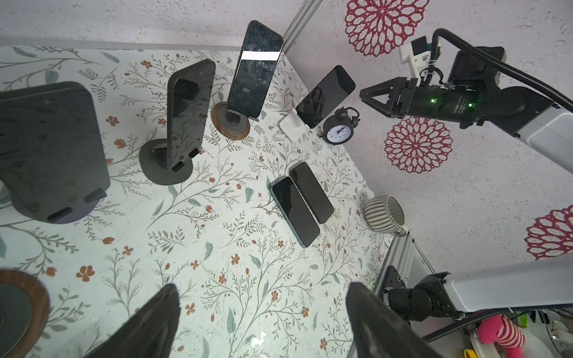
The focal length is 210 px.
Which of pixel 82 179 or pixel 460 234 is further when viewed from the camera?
pixel 460 234

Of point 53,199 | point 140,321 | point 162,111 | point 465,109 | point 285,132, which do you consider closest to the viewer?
point 140,321

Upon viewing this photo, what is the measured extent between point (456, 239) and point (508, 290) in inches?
14.01

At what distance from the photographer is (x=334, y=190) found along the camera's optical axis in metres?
0.611

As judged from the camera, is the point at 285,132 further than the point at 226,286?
Yes

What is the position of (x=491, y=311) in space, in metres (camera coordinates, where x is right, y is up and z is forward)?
(0.386, -0.234, 0.434)

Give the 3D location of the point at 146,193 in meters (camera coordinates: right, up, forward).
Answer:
(-0.217, -0.020, 0.299)

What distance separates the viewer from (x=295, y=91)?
0.688 meters

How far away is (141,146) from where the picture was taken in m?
0.317

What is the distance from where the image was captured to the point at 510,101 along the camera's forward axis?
1.219ft

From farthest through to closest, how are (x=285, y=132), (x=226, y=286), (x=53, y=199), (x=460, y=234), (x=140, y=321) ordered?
(x=460, y=234)
(x=285, y=132)
(x=226, y=286)
(x=53, y=199)
(x=140, y=321)

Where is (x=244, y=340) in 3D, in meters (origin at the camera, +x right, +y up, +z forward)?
(-0.065, -0.232, 0.311)

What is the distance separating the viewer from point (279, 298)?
37.3cm

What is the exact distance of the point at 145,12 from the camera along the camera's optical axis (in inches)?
15.02

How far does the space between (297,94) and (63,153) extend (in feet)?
2.032

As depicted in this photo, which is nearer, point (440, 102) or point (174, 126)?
point (174, 126)

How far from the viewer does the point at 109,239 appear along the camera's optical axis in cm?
25.1

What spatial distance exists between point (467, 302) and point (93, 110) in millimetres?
639

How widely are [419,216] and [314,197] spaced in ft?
1.466

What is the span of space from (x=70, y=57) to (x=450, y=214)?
99.2cm

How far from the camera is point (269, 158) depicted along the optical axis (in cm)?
49.2

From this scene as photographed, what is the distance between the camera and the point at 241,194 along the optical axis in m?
0.406

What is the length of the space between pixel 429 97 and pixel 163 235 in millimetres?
544
